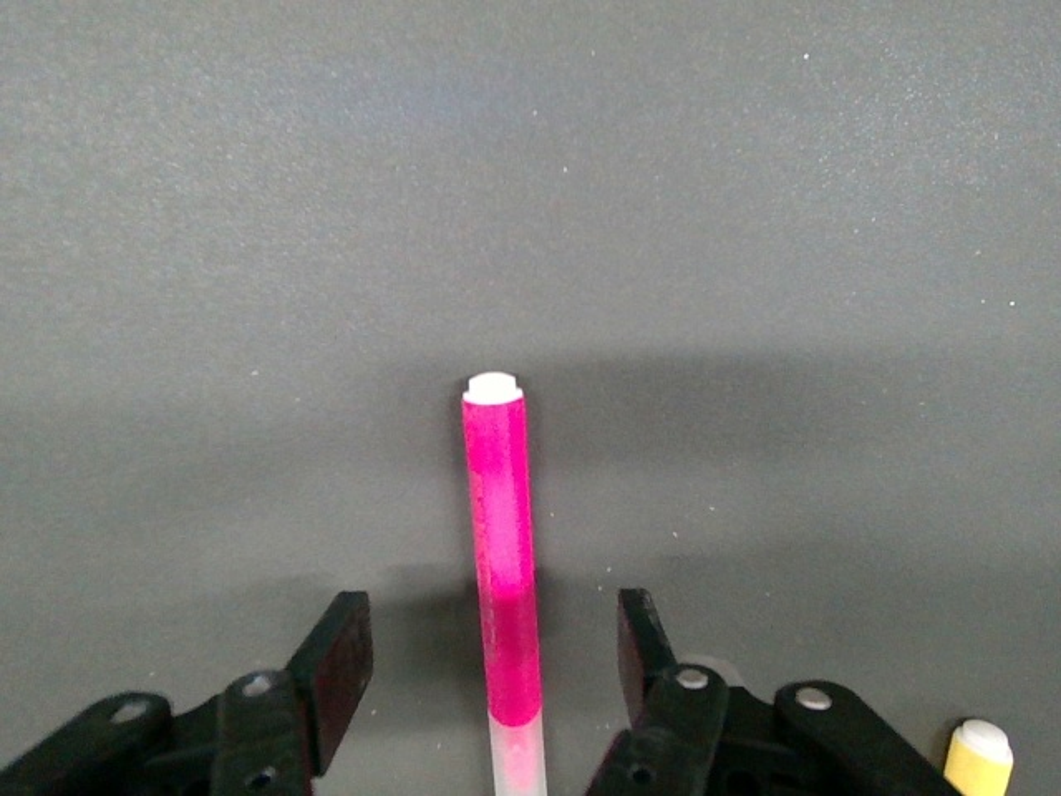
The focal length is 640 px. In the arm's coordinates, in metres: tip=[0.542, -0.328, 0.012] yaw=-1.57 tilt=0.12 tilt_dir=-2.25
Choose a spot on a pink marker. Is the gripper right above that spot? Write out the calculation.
Pink marker: at (503, 548)
Spot straight below the gripper: (494, 633)
Gap right in the image ~ 0.003 m
Gap up in the image ~ 0.025 m
Image right, in the arm's axes = (cos(yaw), sin(yaw)) = (cos(-1.57), sin(-1.57)) = (0.001, -1.000)
Image up, in the arm's axes = (-sin(yaw), cos(yaw)) = (1.000, 0.001)
Move = gap right * image right + gap up * image up = 0.003 * (0.001, -1.000) + 0.025 * (1.000, 0.001) = (0.025, -0.003) m
Goal = tip + move = (0.542, -0.328) + (0.025, -0.003) = (0.567, -0.331) m
Length of the move = sqrt(0.025**2 + (-0.003)**2) = 0.025 m
Lined up (within 0.02 m)? 0.025 >= 0.02, so no
